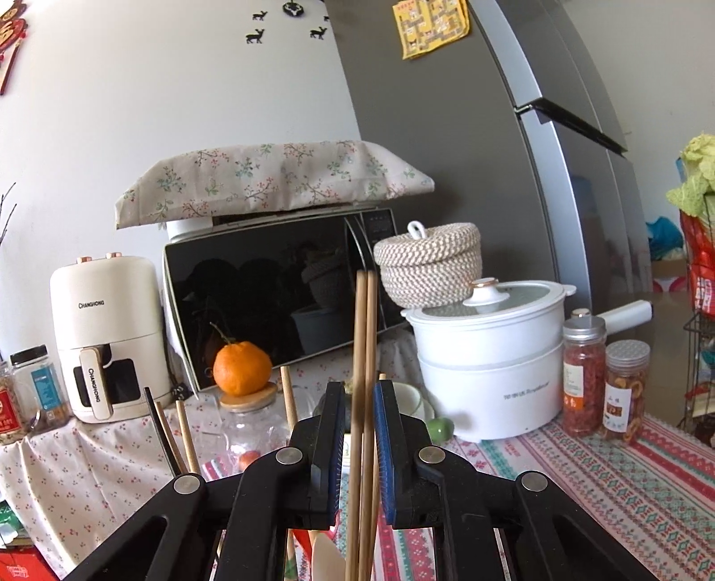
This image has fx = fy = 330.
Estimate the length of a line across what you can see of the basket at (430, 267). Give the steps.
True size ≈ 15.5 cm
Edges: (380, 267), (481, 259)
Size in pixels = √((481 - 380)² + (267 - 259)²) = 101 px
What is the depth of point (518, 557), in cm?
4.7
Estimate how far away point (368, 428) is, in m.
0.11
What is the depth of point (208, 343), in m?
0.49
